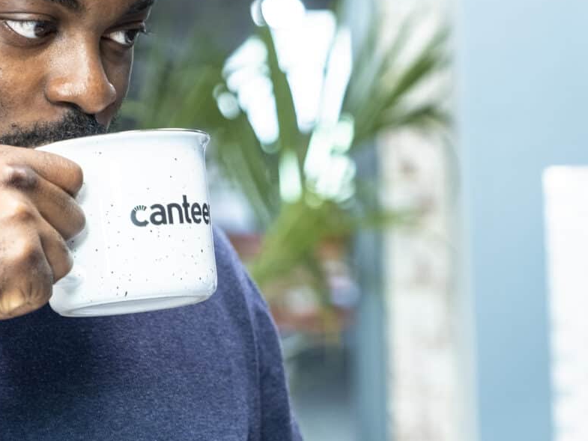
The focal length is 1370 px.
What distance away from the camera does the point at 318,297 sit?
2434 millimetres

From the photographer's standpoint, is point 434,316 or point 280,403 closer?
point 280,403

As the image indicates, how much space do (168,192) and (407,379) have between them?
6.96 feet

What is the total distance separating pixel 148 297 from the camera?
0.69 meters

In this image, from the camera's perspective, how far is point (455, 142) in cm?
260

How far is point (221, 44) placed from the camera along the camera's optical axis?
9.06ft

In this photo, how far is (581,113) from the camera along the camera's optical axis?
1864 millimetres

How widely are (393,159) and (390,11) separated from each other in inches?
11.9

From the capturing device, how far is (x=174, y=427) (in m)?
0.87

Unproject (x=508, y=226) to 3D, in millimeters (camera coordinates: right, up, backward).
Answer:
(288, -9, -1878)

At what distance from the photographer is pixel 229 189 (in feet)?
8.33

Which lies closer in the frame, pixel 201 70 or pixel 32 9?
pixel 32 9

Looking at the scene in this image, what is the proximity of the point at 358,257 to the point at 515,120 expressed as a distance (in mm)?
985

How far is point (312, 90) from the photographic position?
2.42 m

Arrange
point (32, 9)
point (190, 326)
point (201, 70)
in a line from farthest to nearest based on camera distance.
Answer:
point (201, 70) → point (190, 326) → point (32, 9)

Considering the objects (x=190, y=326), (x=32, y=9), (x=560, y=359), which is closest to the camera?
(x=32, y=9)

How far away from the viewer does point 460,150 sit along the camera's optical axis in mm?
1922

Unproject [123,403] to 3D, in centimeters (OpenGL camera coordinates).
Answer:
(-11, -12, -86)

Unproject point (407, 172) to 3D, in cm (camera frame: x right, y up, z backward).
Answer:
(22, 9, -276)

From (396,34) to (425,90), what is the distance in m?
0.12

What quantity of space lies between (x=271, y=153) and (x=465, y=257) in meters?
0.47

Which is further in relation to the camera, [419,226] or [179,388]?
[419,226]

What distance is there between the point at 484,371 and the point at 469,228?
7.7 inches
